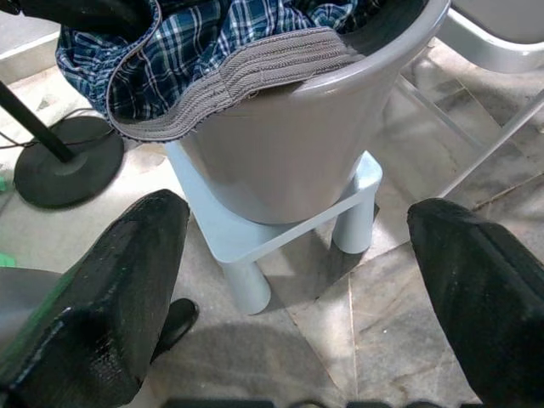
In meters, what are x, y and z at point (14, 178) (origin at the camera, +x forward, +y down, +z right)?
(0.947, -0.058, -0.706)

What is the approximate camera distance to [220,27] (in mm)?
232

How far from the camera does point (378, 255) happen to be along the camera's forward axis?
2.523ft

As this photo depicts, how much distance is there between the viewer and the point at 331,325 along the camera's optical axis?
714 millimetres

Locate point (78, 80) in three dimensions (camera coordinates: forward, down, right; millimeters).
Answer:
(232, -81, -130)

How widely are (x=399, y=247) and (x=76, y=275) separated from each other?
2.573ft

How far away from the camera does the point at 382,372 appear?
0.666 metres

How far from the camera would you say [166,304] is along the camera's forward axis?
8.6 cm

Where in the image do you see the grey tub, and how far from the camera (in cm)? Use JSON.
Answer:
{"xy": [339, 127], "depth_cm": 29.3}

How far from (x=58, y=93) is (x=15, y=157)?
253 mm

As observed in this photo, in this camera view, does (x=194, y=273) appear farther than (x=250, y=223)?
Yes

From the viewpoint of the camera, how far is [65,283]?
6.3 cm

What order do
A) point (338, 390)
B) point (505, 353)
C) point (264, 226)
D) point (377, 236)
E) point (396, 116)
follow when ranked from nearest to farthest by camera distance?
1. point (505, 353)
2. point (264, 226)
3. point (338, 390)
4. point (377, 236)
5. point (396, 116)

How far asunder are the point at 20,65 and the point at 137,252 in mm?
1388

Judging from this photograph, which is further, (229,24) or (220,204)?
(220,204)

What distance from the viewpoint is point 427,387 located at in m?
0.647

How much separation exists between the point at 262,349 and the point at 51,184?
70.2cm

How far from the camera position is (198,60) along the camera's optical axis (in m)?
0.231
